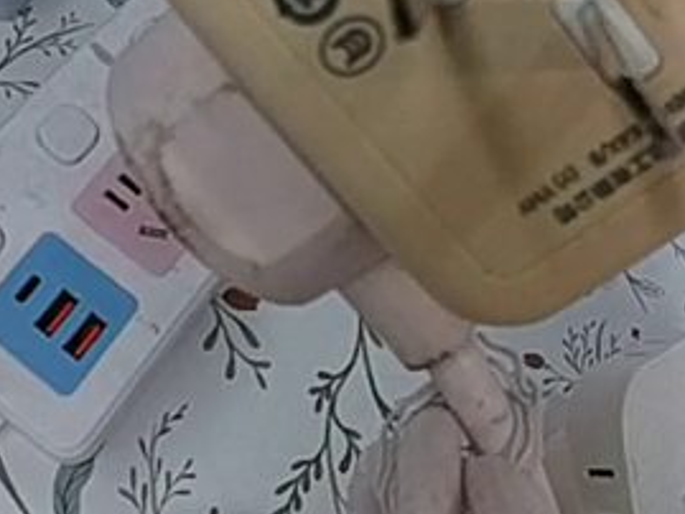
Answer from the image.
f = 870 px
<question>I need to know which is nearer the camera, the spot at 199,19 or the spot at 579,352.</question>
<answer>spot at 199,19</answer>
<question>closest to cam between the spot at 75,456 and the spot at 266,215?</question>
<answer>spot at 266,215</answer>
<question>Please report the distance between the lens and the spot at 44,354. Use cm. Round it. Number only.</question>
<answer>22</answer>
